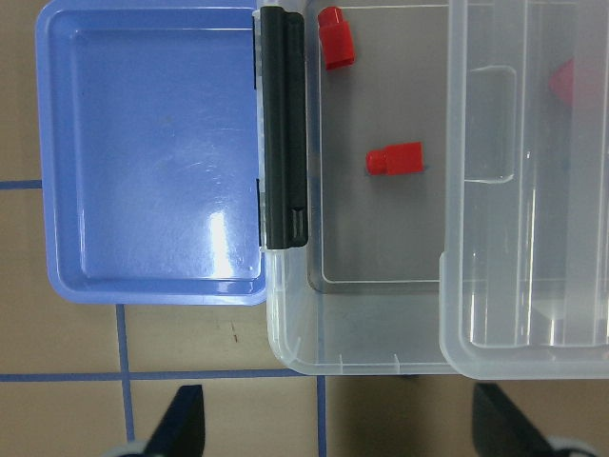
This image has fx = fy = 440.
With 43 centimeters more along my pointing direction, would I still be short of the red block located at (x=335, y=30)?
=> no
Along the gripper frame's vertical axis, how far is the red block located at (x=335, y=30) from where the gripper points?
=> up by 23.0 centimeters
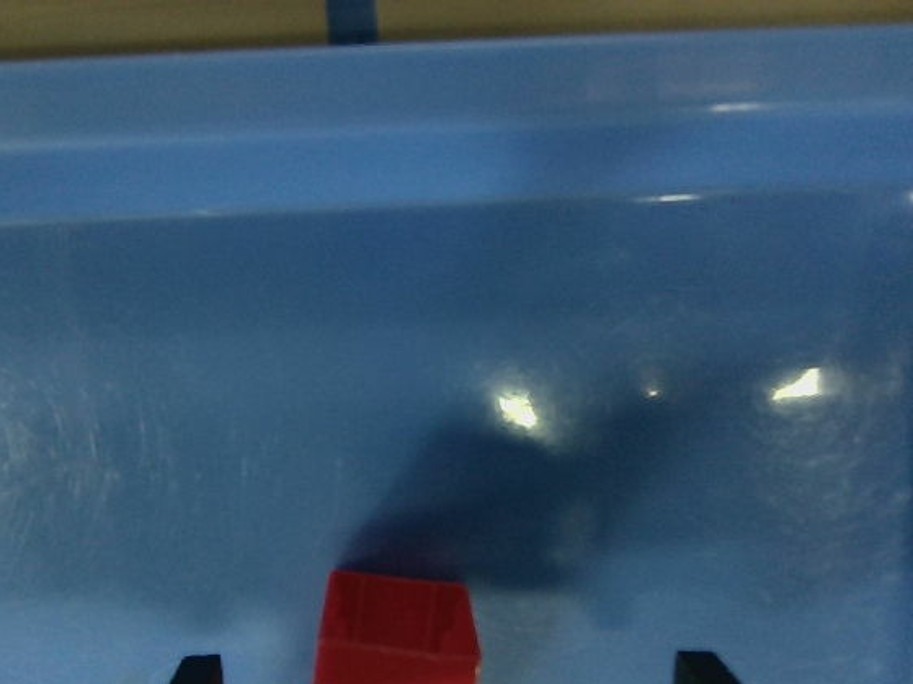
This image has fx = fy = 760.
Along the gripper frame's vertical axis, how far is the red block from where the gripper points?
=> up by 0.9 centimeters
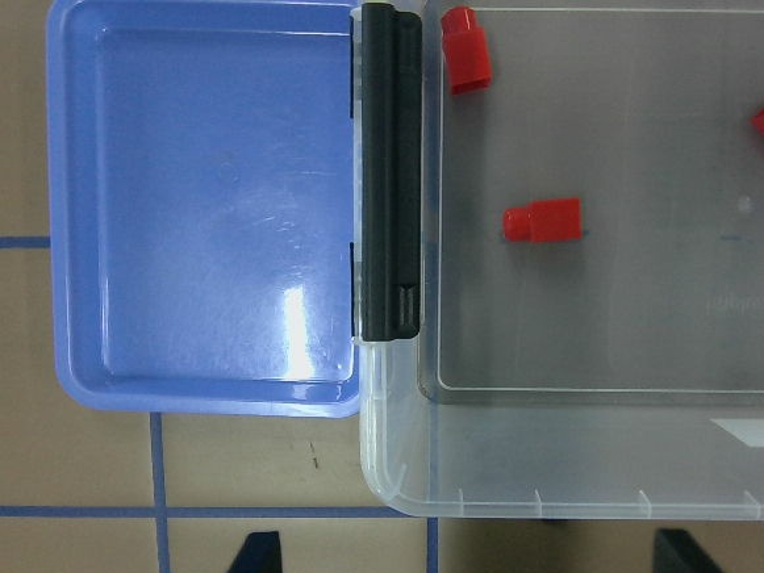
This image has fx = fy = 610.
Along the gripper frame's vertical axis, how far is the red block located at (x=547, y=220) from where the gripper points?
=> up by 9.9 centimeters
